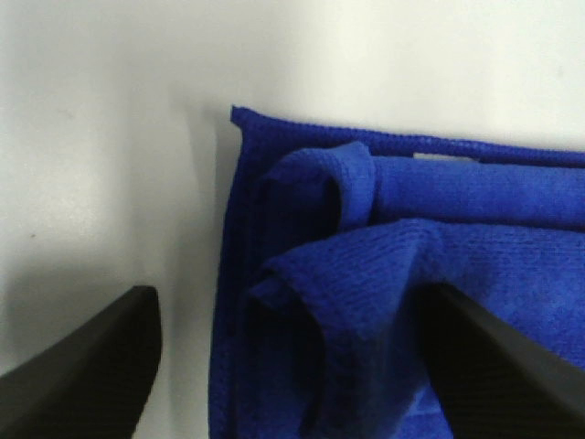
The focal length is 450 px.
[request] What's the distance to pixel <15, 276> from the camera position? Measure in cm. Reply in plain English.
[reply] The depth is 11.3 centimetres.
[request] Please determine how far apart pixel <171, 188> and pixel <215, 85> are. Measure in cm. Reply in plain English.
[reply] Looks like 3.1 centimetres.
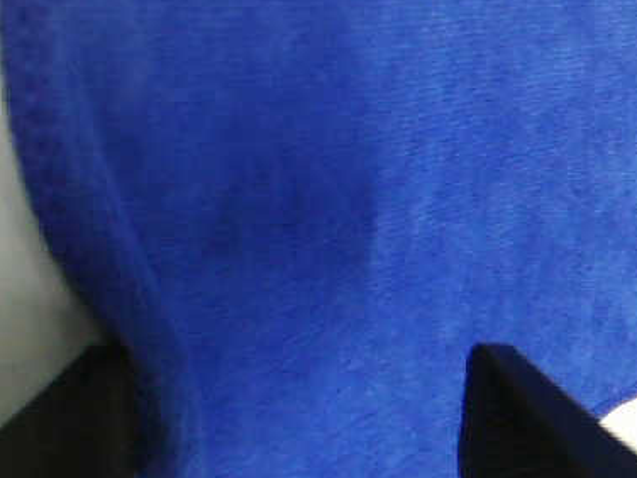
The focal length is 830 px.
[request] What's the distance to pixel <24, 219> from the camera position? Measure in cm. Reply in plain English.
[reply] The depth is 10.0 centimetres.
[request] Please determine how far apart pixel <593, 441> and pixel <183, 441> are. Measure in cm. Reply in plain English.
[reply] Looks like 6.0 centimetres.
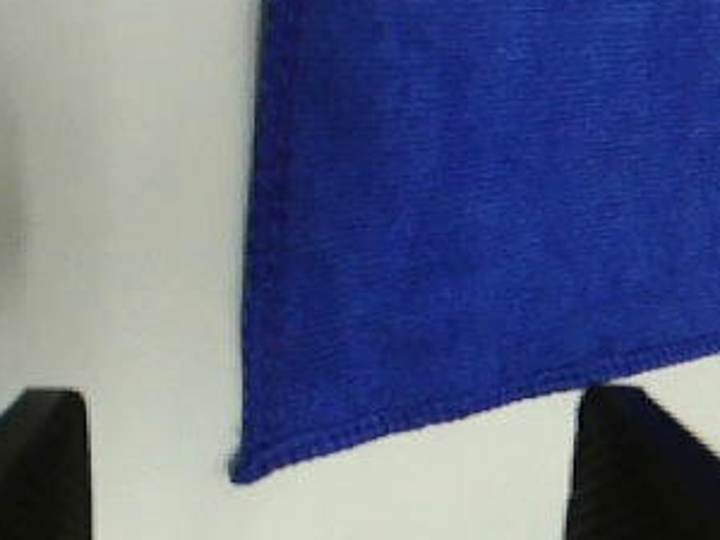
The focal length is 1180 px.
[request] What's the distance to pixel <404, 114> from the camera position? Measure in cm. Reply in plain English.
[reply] The depth is 16.6 centimetres.
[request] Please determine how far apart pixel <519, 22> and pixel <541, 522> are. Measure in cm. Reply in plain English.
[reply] Looks like 8.9 centimetres.
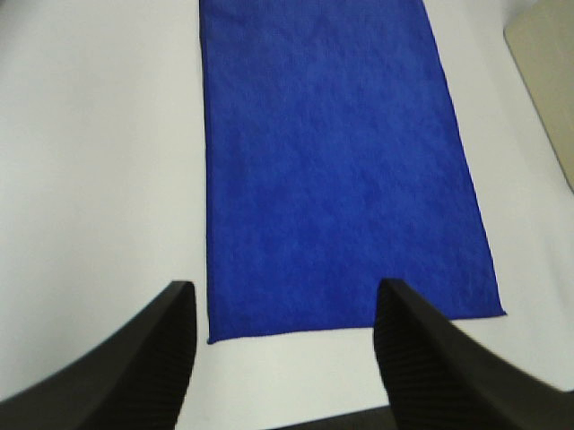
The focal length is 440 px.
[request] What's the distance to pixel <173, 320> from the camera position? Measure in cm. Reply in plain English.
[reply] The depth is 9.7 centimetres.
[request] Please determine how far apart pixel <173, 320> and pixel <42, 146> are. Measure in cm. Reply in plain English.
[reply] Looks like 24.5 centimetres.
